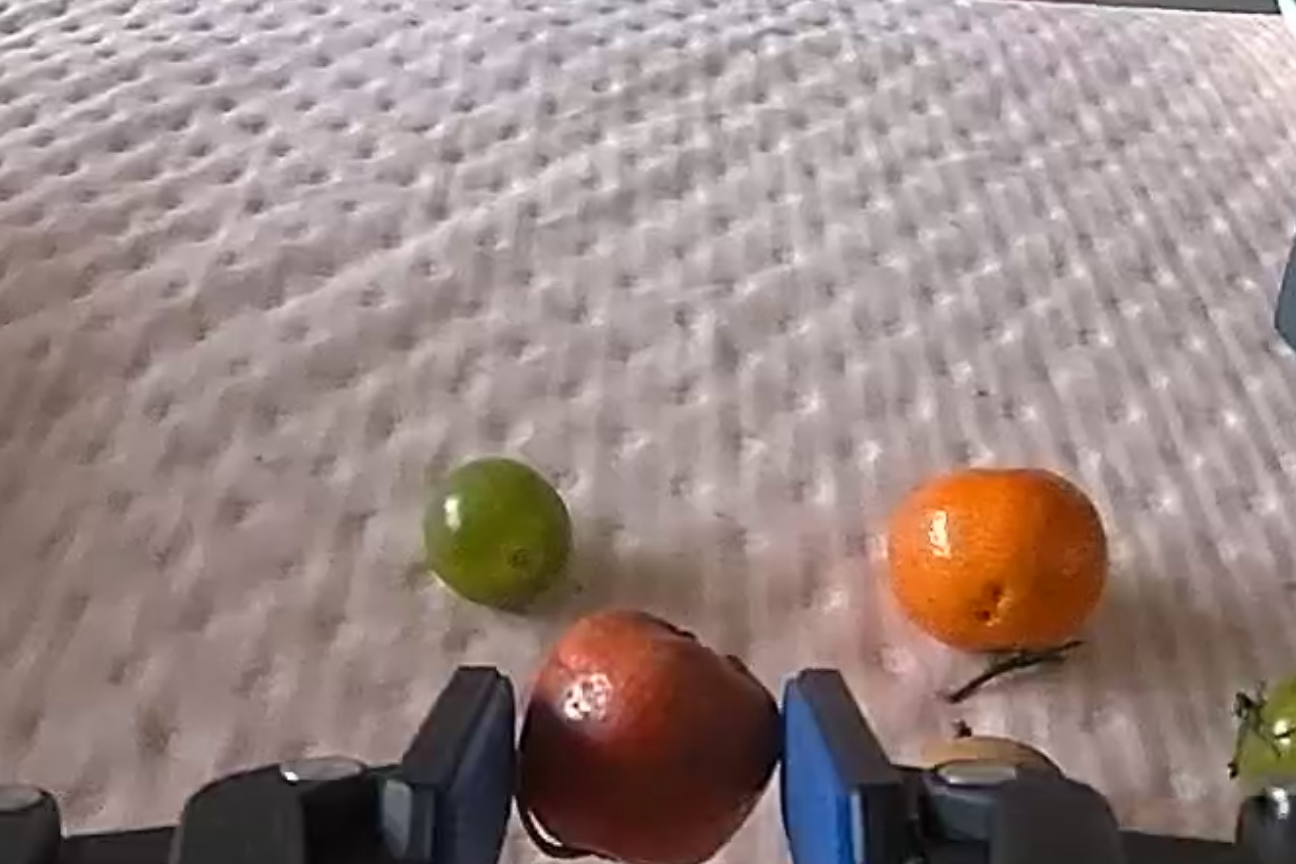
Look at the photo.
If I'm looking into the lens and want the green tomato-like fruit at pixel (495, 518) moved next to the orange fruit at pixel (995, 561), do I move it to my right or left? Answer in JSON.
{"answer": "left"}
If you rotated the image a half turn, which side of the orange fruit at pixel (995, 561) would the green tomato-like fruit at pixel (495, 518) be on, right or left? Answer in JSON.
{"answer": "right"}
